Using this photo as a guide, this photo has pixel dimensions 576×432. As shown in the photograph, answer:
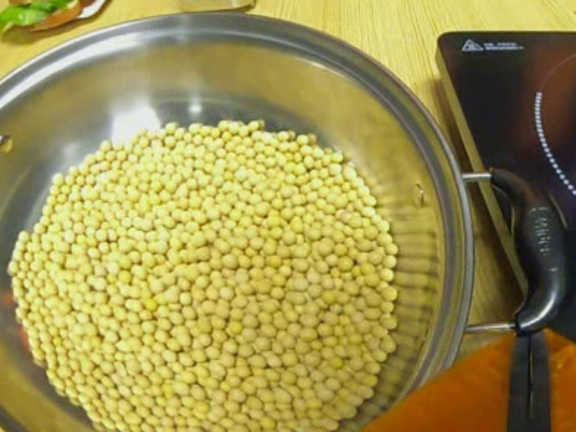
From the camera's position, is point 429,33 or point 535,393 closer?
point 535,393

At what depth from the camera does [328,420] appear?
18.3cm

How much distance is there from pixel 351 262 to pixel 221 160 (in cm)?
10.3

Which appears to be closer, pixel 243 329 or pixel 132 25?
pixel 243 329

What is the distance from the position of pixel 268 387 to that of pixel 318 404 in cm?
2.3

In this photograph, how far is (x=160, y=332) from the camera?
217 mm

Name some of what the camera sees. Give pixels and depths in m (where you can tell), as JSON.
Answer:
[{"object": "black side handle", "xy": [538, 246], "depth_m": 0.162}, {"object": "steel pot", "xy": [27, 146]}]

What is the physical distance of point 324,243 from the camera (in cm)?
23.4

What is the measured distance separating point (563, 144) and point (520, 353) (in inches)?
5.45

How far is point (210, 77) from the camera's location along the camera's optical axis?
281 mm

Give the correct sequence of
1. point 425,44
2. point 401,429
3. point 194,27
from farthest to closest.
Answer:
point 425,44 > point 194,27 > point 401,429

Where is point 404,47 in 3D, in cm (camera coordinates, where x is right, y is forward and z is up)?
(8.9, 34.7, 15.3)

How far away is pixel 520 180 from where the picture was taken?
0.612 feet

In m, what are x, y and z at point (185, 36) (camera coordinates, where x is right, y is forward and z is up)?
(-0.072, 0.268, 0.114)

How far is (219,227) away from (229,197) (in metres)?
0.021

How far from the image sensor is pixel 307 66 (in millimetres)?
248

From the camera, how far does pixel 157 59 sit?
0.278 meters

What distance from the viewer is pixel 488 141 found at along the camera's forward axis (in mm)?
210
